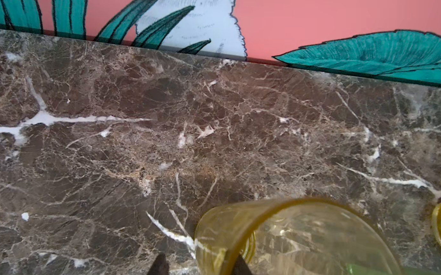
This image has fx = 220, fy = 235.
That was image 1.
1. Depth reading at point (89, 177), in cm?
~19.2 cm
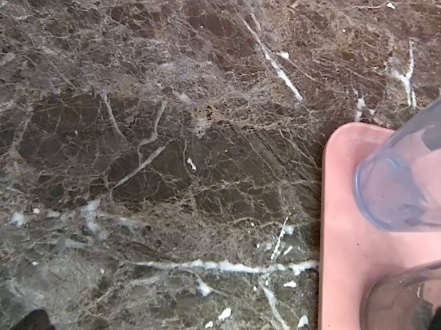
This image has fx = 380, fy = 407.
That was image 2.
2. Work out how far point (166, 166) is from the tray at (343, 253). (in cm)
~14.3 cm
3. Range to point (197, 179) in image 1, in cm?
~22.3 cm
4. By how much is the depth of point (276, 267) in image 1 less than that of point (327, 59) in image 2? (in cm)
10.8 cm
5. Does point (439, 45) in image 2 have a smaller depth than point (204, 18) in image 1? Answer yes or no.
No
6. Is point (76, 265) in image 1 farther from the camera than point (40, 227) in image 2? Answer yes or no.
No
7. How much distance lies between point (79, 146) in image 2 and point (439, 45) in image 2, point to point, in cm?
~35.4 cm
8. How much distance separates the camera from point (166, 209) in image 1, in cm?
~20.7 cm
